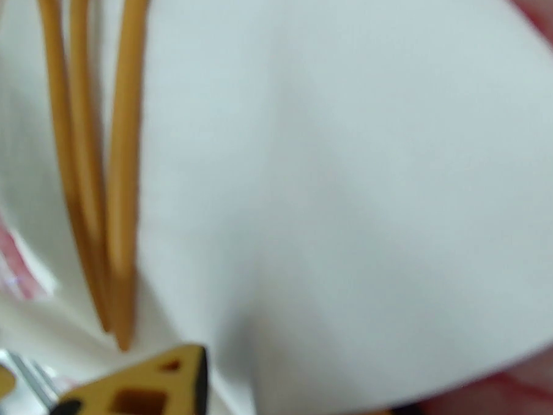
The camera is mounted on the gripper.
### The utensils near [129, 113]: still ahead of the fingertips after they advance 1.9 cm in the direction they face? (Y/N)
Y

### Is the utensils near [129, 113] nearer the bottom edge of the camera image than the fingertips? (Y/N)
N

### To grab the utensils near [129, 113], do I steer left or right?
Left

